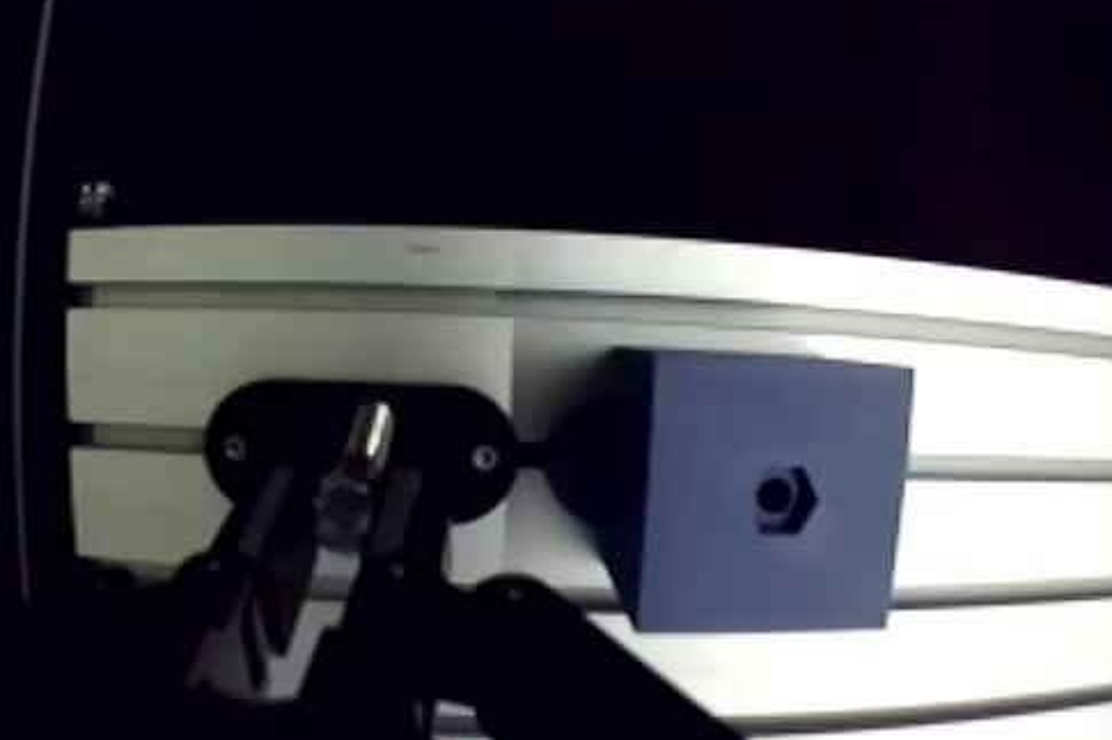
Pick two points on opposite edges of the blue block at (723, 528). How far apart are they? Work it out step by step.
Actual span ≈ 7.3 cm
Edge pixels: (718, 630), (733, 356)
Span in the image = √((733 - 718)² + (630 - 356)²) = 274 px
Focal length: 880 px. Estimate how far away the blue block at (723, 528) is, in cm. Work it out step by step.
Depth = focal length · actual span / span in the image = 880 · 7.3 / 274 = 23.4 cm
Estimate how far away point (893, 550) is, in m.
0.226
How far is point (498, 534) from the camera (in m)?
0.294
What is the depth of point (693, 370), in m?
0.219
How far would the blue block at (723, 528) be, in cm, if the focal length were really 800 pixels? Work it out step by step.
Depth = focal length · actual span / span in the image = 800 · 7.3 / 274 = 21.3 cm
